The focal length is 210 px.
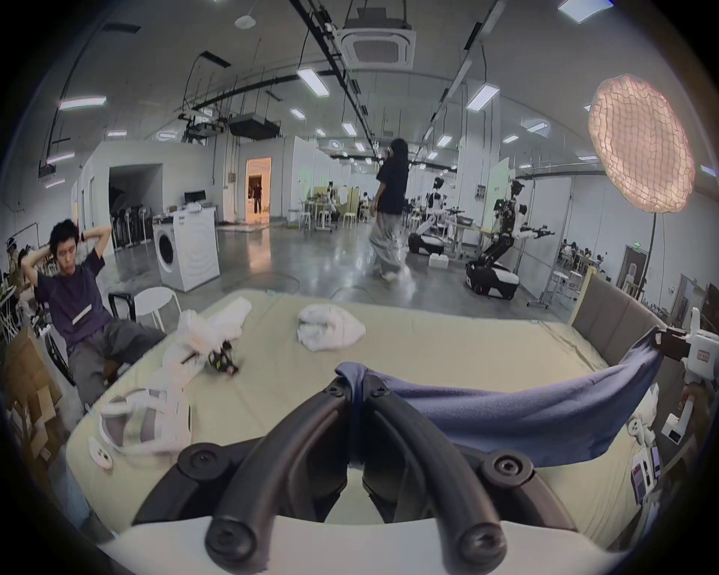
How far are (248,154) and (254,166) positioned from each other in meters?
0.487

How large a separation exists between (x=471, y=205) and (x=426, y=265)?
3.033m

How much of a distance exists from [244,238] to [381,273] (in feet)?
10.860

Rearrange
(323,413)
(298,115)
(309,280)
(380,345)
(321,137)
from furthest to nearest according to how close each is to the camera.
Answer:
(321,137), (298,115), (309,280), (380,345), (323,413)

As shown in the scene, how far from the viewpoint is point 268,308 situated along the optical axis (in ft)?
2.858

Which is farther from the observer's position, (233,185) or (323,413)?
(233,185)

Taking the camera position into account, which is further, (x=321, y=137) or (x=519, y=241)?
(x=321, y=137)

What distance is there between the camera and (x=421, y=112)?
17.226 ft

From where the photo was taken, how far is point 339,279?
249.3 cm

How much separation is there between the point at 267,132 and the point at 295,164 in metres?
1.469

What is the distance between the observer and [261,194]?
20.113ft

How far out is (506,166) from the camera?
2.672 m

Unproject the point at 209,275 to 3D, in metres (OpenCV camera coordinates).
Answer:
(-1.725, -0.143, 2.047)

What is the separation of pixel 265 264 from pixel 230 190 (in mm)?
5055

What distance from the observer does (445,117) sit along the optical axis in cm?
471.0

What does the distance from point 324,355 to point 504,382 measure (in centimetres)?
60.0

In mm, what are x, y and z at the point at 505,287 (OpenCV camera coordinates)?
(1808, -10, 2245)

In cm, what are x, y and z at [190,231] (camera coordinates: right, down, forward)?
(-172.5, -58.0, 165.9)

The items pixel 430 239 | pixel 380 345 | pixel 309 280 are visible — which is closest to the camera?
pixel 380 345

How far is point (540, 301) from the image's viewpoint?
216.2cm

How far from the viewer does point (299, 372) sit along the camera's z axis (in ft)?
1.852

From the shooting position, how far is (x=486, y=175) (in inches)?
176.38

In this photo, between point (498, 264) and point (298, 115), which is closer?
point (498, 264)
